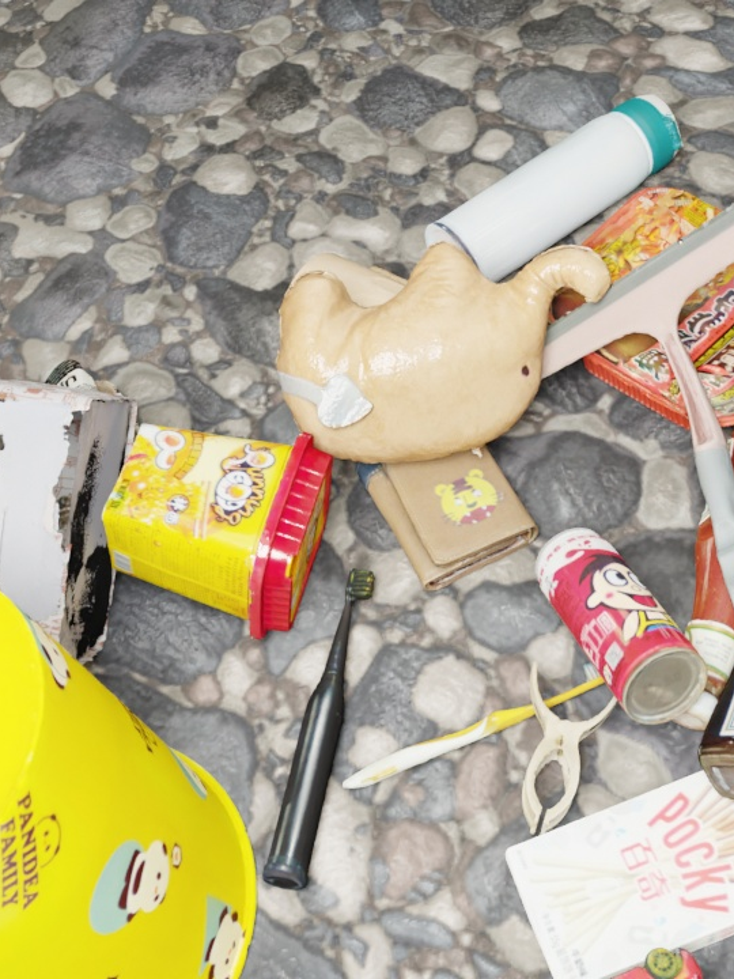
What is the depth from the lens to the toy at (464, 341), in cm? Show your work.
Edges: (284, 292), (604, 292)
Physical size parallel to the image plane: about 21.2 cm
Size in pixels = 604 - 284 = 320 px
Focal length: about 1250 px
Depth = focal length * physical size / size in pixels = 1250 * 21.2 / 320 = 82.8 cm
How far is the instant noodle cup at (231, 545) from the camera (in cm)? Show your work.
Edges: (103, 520), (326, 520)
Physical size parallel to the image plane: about 14.4 cm
Size in pixels = 326 - 103 = 223 px
Depth = focal length * physical size / size in pixels = 1250 * 14.4 / 223 = 80.7 cm
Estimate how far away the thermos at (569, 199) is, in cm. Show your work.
Edges: (465, 253), (673, 114)
Physical size parallel to the image plane: about 19.8 cm
Size in pixels = sqrt((673 - 465)^2 + (253 - 114)^2) = 250 px
Depth = focal length * physical size / size in pixels = 1250 * 19.8 / 250 = 99.0 cm
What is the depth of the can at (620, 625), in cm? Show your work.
Edges: (556, 534), (682, 713)
Physical size parallel to the image plane: about 13.1 cm
Size in pixels = sqrt((682 - 556)^2 + (713 - 534)^2) = 219 px
Depth = focal length * physical size / size in pixels = 1250 * 13.1 / 219 = 74.8 cm
